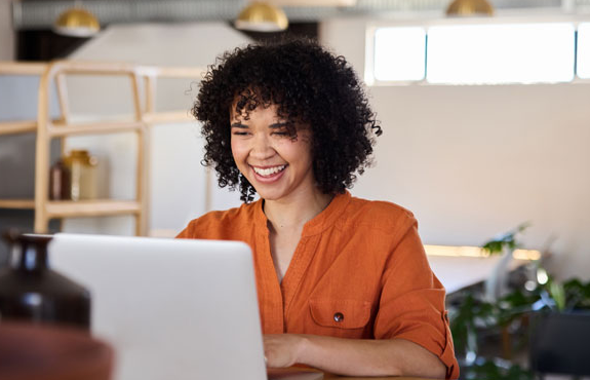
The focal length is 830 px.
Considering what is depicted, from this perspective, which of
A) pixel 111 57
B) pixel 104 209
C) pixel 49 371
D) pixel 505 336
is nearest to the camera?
pixel 49 371

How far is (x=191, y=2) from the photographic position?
29.1 feet

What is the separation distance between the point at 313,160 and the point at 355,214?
190 millimetres

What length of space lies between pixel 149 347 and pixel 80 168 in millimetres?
3063

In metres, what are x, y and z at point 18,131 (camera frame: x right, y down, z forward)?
(-1.36, -0.29, 4.10)

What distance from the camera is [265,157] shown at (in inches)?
75.5

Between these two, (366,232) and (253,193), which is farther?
(253,193)

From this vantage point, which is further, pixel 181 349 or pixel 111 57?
pixel 111 57

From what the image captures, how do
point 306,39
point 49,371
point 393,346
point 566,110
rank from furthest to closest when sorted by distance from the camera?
point 566,110 → point 306,39 → point 393,346 → point 49,371

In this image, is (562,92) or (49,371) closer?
(49,371)

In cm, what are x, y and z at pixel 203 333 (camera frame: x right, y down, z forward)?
(-13, 20, 118)

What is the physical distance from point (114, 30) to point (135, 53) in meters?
0.39

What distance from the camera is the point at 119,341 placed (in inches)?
46.5

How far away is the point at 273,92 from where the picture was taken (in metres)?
1.93

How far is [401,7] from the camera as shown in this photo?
8.14 metres

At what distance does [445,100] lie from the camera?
7.91 meters

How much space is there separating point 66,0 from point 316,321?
846 cm

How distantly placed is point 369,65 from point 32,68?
4.82 m

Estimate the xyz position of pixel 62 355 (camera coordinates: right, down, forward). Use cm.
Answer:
(-13, 10, 48)

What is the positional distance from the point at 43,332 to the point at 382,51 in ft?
26.3

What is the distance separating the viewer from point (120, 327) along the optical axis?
1.18 m

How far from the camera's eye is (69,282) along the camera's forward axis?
681mm

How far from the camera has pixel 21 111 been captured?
4.24 metres
